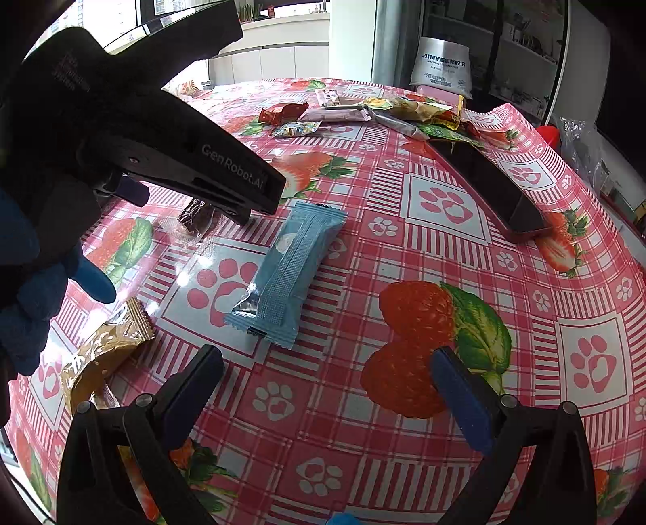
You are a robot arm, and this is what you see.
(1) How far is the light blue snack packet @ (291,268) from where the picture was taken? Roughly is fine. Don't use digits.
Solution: Twelve centimetres
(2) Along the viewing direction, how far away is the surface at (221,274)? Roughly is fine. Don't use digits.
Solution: Fourteen centimetres
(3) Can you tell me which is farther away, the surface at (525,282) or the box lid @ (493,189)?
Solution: The box lid @ (493,189)
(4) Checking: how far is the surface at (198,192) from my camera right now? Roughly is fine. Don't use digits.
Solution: Nine centimetres
